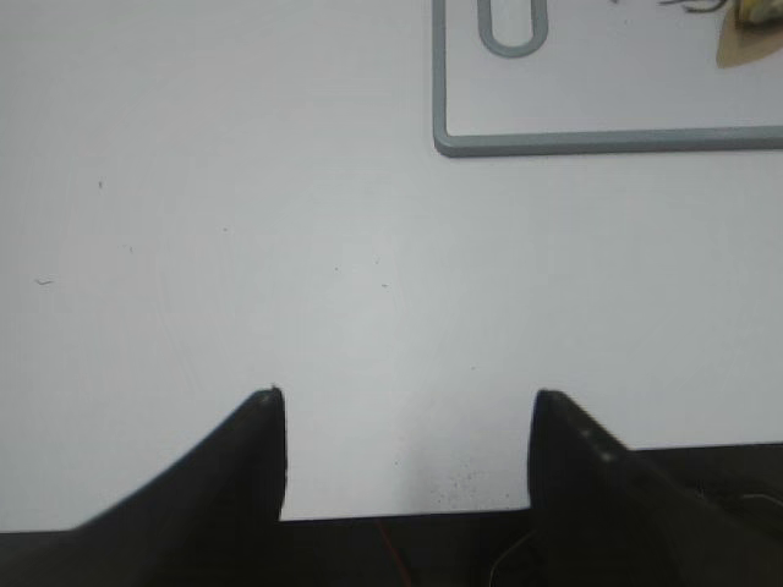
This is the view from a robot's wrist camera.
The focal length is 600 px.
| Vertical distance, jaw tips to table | 20 cm |
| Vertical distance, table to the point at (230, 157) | 0 cm |
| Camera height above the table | 32 cm |
